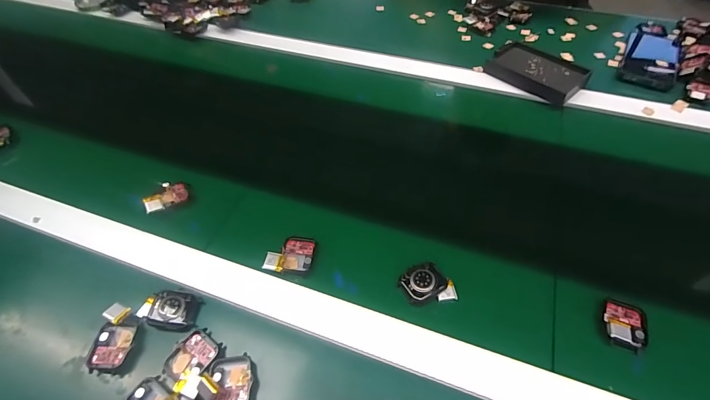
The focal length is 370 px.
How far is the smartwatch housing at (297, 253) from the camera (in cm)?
39.8
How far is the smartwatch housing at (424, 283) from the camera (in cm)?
37.4
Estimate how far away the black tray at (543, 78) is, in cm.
59.3
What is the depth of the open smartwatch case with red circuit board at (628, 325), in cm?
34.8
